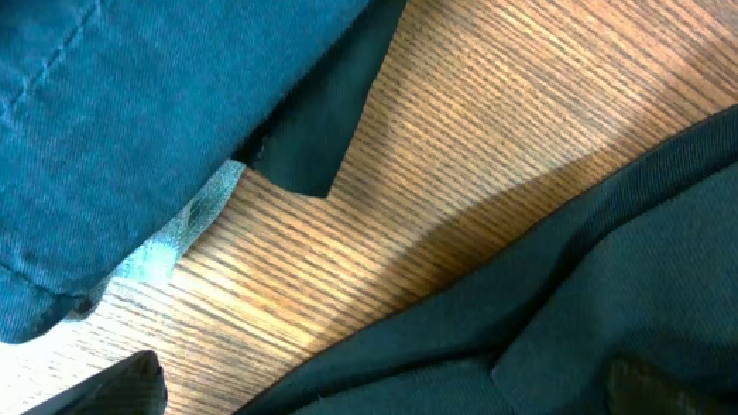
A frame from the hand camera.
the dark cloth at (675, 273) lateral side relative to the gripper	right
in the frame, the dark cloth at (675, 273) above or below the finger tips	above
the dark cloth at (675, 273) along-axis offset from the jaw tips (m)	0.037
